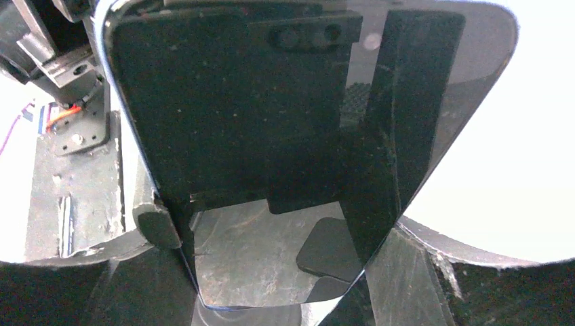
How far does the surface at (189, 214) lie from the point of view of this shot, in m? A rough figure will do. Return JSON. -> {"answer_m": 0.08}
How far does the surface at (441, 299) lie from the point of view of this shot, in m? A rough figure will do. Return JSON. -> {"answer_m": 0.07}
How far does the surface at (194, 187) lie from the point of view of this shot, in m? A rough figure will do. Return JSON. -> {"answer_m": 0.07}
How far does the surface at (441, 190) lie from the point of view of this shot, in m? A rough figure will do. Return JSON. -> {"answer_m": 0.28}
